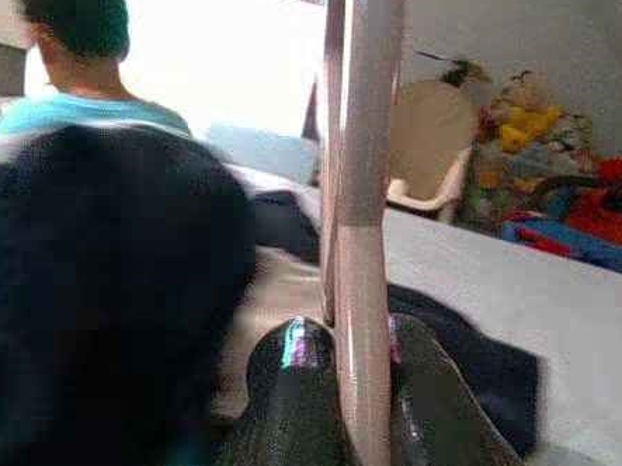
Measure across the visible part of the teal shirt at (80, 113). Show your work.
Actual size ≈ 26.6 cm
Opposite edges: (3, 115), (175, 112)
Size in pixels = √((175 - 3)² + (115 - 112)²) = 172 px
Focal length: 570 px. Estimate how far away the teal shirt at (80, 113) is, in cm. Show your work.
Distance from the camera = focal length · actual size / size in pixels = 570 · 26.6 / 172 = 88.2 cm
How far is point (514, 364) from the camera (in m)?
0.291
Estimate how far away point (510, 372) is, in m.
0.282
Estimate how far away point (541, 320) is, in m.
0.478
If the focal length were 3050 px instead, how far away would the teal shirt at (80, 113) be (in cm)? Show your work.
Distance from the camera = focal length · actual size / size in pixels = 3050 · 26.6 / 172 = 471.7 cm
